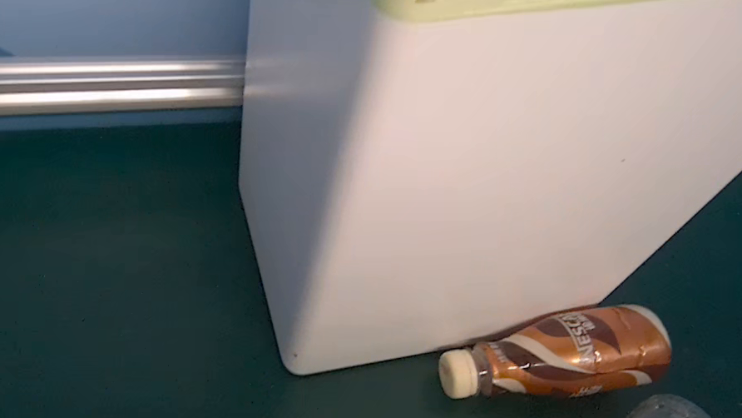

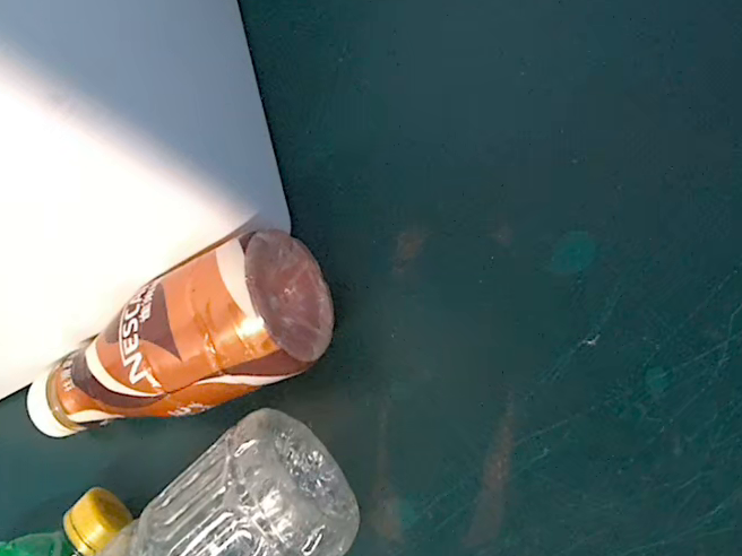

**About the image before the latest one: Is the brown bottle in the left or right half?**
right

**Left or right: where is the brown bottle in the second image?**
left

